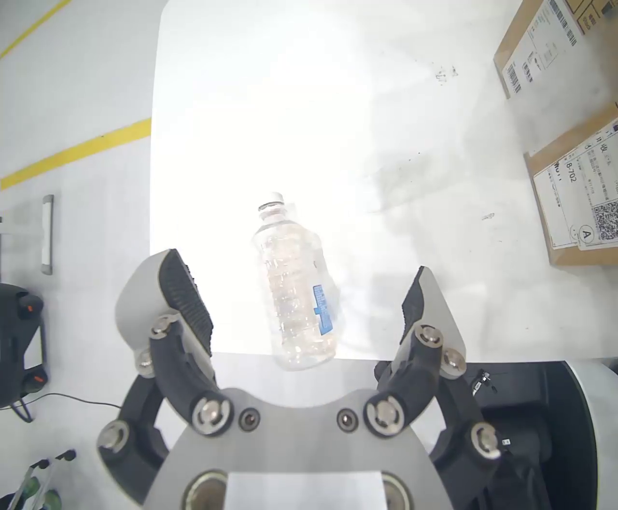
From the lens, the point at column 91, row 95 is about 1243 mm away.
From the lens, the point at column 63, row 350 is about 1202 mm away.
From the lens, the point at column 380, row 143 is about 263 mm away.
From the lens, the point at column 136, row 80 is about 1156 mm away.
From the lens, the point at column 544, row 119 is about 188 mm away.
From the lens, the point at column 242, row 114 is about 310 mm away.
